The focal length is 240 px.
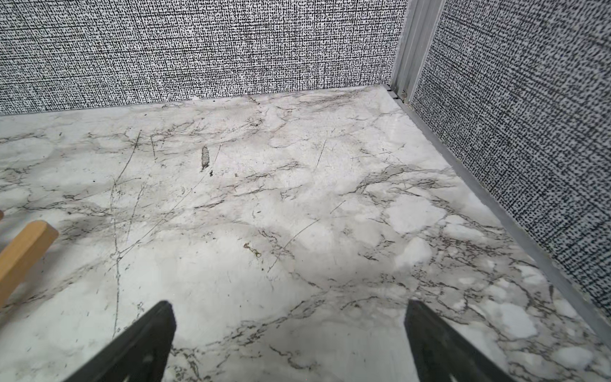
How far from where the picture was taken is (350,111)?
0.37m

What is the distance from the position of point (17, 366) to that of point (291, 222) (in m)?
0.21

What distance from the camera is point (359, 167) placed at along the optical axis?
11.22 inches

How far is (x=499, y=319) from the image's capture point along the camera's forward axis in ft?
0.59

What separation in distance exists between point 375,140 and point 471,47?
17.7 centimetres

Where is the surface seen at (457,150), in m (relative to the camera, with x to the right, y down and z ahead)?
(0.229, -0.058, 0.373)

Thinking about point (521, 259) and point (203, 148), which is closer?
point (521, 259)

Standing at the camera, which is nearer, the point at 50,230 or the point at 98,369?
the point at 98,369

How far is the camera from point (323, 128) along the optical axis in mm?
338

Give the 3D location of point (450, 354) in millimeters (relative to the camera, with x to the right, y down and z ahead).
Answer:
(43, 45, 76)

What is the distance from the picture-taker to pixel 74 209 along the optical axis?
0.766 ft

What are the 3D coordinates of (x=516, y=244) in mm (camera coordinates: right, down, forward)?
(183, 43, 222)

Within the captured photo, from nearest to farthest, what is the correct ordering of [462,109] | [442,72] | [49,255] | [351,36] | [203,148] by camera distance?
[49,255] → [203,148] → [462,109] → [442,72] → [351,36]

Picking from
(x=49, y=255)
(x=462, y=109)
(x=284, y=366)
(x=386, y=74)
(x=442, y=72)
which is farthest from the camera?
(x=386, y=74)

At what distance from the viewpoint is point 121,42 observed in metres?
0.35

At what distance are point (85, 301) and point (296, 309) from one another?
0.534 ft

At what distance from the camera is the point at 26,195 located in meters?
0.24

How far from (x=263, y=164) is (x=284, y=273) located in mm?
132

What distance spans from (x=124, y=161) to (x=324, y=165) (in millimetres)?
249

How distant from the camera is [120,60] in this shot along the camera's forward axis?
36.5 centimetres

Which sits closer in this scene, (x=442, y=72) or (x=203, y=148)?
(x=203, y=148)

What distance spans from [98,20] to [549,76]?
57.6cm

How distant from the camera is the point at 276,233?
0.22 meters
